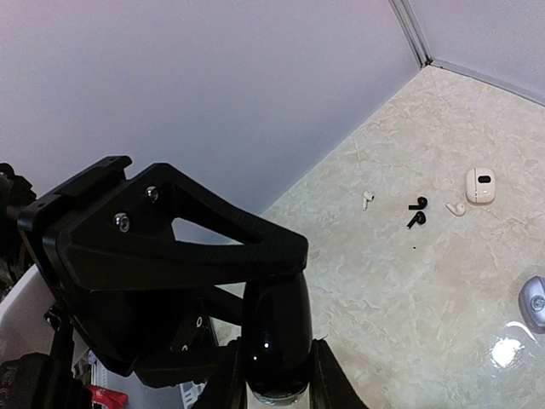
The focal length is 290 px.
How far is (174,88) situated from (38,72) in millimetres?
264

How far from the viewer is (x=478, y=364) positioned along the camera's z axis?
23.3cm

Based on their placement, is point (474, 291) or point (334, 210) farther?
point (334, 210)

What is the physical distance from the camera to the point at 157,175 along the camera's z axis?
0.377 feet

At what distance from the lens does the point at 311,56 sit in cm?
52.2

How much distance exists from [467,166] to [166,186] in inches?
16.96

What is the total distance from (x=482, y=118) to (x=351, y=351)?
42.7 centimetres

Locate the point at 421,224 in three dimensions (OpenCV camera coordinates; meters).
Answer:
(0.210, 0.030, 0.379)

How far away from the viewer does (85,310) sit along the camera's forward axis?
0.090m

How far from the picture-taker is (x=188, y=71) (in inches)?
18.28

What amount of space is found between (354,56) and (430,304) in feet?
1.634

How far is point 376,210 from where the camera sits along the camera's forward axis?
44.4 cm

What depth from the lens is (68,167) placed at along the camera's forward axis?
468 millimetres

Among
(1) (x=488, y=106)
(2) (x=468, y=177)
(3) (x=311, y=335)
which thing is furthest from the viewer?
(1) (x=488, y=106)

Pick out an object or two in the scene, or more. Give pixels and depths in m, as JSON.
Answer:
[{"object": "glossy black charging case", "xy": [278, 329], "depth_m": 0.083}, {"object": "white case", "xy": [480, 185], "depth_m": 0.324}]

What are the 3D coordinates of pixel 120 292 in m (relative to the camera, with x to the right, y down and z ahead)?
(-0.064, 0.037, 0.106)

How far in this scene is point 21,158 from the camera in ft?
1.371

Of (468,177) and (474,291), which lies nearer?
(474,291)
